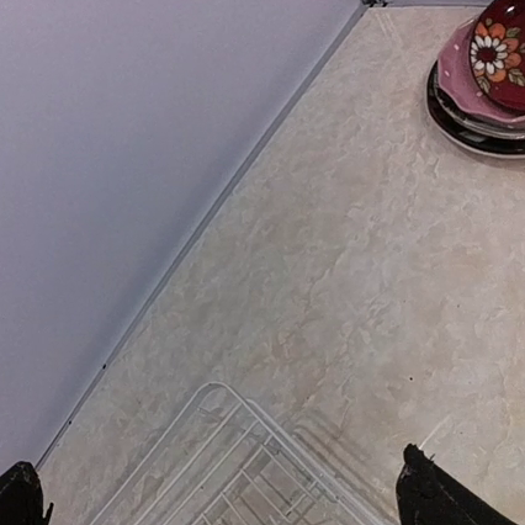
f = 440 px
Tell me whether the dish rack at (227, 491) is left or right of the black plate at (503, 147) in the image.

Left

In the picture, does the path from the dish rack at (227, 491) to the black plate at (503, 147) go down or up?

Up

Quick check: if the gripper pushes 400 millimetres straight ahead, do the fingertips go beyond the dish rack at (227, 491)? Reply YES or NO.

YES

